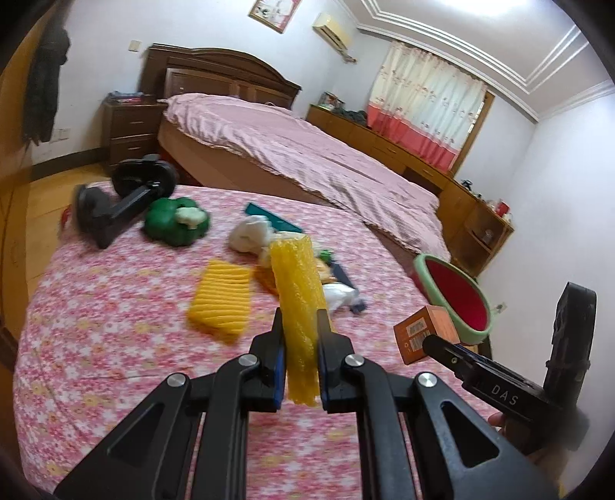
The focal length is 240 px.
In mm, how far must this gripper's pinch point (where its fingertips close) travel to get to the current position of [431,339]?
118

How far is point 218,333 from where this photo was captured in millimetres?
199

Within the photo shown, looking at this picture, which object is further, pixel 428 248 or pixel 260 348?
pixel 428 248

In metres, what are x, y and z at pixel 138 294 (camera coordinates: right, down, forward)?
(-0.162, 0.039, 0.187)

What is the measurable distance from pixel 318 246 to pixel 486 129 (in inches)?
140.59

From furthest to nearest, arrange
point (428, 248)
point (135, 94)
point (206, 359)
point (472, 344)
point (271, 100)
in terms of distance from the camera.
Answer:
point (271, 100), point (135, 94), point (428, 248), point (472, 344), point (206, 359)

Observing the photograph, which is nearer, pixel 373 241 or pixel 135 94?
pixel 373 241

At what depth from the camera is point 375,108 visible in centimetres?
279.1

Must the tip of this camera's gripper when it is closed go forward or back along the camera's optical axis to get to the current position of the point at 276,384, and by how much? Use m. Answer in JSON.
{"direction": "back", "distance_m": 0.061}

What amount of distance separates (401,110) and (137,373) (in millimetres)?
3651

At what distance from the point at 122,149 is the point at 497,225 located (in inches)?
134.04

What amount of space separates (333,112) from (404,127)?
1.059 metres

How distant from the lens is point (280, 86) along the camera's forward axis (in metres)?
2.308

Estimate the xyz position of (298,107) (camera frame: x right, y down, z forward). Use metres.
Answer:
(-0.092, -2.098, 2.916)

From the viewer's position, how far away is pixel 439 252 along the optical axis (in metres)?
0.834

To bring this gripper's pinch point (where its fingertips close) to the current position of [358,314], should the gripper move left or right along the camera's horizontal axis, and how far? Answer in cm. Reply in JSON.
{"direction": "right", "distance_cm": 6.8}

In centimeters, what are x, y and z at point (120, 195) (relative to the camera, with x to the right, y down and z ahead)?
(-27.7, -8.9, 26.6)

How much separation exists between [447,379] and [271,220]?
0.329m

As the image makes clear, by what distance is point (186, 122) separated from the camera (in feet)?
3.794

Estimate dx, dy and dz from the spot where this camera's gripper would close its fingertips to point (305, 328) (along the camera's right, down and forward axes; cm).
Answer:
(0.0, -0.4, -3.5)

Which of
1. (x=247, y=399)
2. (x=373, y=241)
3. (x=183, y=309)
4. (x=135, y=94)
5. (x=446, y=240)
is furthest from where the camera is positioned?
(x=446, y=240)

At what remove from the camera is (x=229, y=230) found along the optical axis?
0.324m

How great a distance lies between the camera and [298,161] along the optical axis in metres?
1.024

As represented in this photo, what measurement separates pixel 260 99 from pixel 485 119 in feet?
9.993

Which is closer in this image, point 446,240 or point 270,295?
point 270,295

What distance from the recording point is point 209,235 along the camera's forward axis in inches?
11.83

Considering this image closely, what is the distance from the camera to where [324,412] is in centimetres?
17.2
